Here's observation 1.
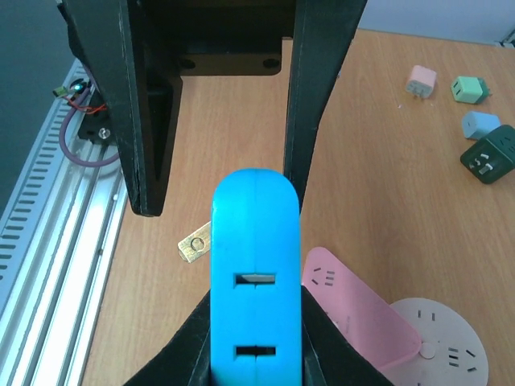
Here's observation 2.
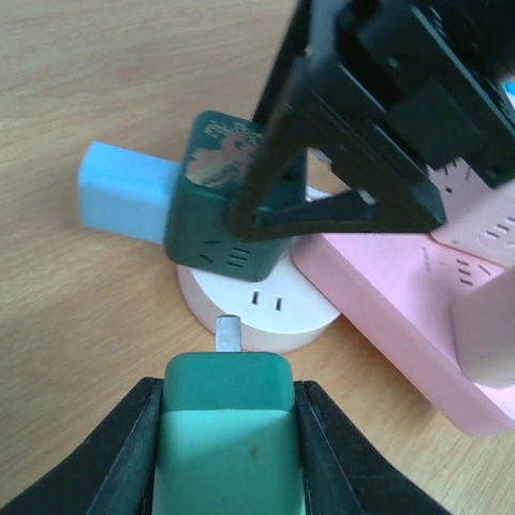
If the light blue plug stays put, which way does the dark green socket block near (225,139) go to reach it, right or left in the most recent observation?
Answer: left
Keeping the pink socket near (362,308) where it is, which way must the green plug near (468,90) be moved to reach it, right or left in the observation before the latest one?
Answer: left
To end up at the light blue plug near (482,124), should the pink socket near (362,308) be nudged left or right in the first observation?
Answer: right
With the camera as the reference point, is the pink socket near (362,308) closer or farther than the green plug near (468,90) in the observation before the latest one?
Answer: closer
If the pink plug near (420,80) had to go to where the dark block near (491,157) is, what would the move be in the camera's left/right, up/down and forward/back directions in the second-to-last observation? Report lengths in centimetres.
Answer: 5.2cm right / 13.5cm down / 8.8cm back
